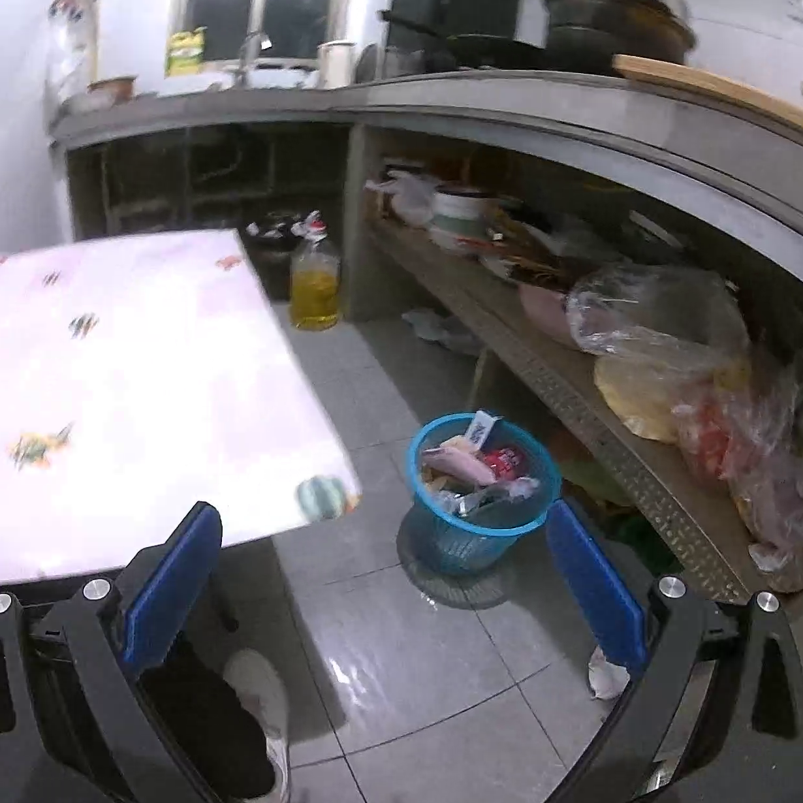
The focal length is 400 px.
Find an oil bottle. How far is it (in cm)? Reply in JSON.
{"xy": [314, 264], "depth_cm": 120.7}
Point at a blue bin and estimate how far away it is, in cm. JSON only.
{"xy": [448, 544], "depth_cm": 58.8}
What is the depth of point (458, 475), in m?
0.607
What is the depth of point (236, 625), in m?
0.555
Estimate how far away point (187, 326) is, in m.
0.356
